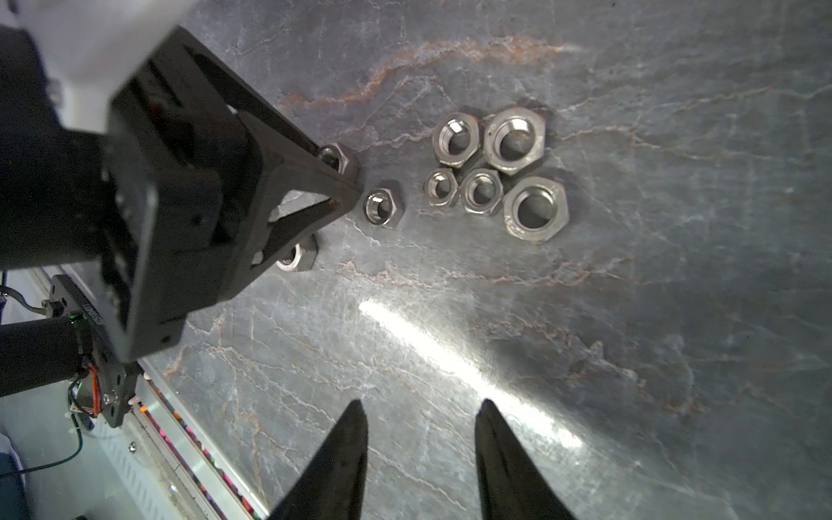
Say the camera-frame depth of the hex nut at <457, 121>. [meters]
0.134 meters
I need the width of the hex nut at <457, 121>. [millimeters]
22 millimeters
